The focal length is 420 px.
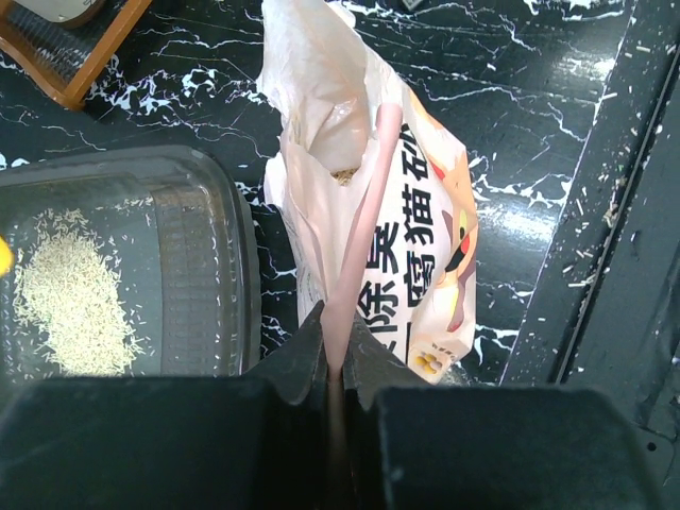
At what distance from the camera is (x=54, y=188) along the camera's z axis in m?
0.39

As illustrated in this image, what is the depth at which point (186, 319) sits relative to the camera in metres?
0.33

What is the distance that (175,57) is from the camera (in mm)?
444

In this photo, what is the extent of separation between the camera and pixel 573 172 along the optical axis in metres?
0.33

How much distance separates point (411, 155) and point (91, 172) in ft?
0.94

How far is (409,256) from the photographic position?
0.20 meters

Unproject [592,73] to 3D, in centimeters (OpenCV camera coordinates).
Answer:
(20.2, -14.9, 33.0)

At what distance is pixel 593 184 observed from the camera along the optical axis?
33.1 cm

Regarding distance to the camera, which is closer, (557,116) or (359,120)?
(359,120)

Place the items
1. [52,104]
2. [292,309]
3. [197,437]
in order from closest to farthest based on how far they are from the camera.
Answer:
[197,437] < [292,309] < [52,104]

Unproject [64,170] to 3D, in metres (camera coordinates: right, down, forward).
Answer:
(-0.239, -0.076, 0.354)

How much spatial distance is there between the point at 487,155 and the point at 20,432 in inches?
14.37

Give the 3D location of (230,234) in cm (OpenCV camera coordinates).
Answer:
(-8.9, -2.0, 32.9)

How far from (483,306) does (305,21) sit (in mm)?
260

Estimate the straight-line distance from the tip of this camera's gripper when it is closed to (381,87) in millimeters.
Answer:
101

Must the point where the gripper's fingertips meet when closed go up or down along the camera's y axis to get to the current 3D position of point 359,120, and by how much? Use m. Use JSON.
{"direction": "up", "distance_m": 0.082}

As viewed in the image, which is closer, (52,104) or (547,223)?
(547,223)

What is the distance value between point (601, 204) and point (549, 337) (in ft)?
0.38

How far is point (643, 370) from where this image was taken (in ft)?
1.01

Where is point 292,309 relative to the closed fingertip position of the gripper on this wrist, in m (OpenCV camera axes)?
(-0.044, 0.029, 0.244)

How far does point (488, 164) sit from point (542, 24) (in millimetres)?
123

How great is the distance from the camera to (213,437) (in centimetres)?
3.8

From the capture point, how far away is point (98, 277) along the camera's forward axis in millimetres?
442

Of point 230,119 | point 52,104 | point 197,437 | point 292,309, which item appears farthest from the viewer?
point 52,104

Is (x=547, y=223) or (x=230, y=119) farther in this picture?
(x=230, y=119)

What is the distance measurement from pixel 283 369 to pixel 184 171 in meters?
0.28

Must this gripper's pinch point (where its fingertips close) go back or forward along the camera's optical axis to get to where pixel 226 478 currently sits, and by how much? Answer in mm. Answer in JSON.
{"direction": "back", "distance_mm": 111}
